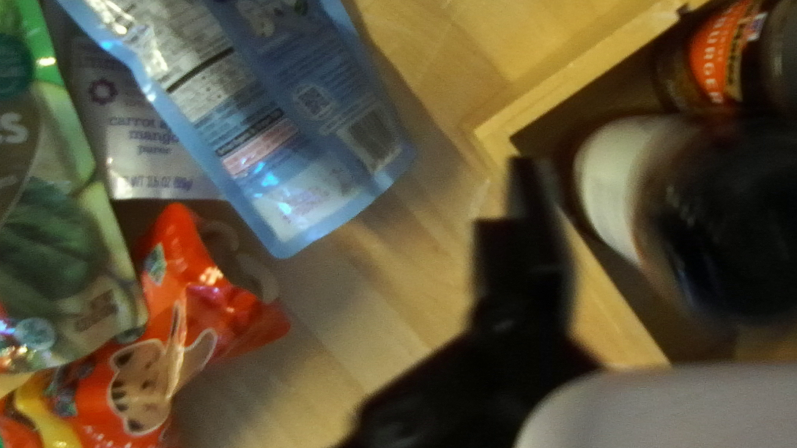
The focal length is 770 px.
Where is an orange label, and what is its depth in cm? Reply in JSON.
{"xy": [723, 56], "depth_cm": 20.2}
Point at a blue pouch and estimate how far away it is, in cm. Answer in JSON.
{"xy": [231, 39], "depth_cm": 22.6}
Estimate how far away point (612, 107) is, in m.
0.27
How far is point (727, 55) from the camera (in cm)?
20.0
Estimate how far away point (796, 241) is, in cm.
16.1
